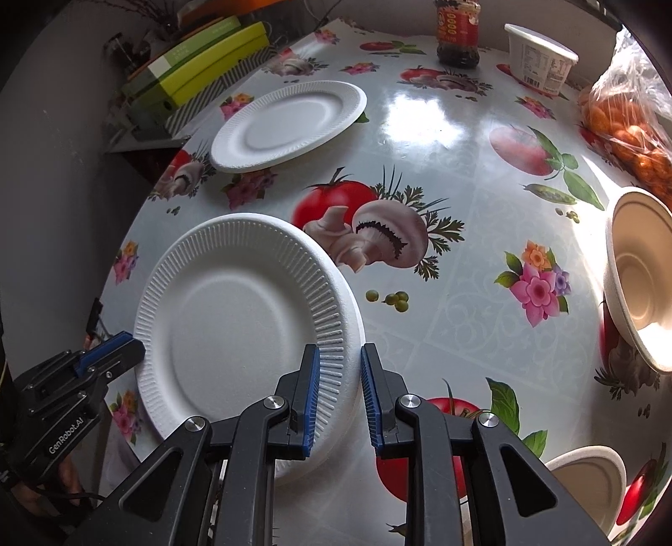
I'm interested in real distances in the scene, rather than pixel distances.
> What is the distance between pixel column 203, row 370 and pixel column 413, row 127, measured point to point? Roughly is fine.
10 inches
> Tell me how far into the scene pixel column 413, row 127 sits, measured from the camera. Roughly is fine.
8 inches
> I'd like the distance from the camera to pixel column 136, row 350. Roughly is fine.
6 inches
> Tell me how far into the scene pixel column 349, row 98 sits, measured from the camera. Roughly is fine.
9 inches
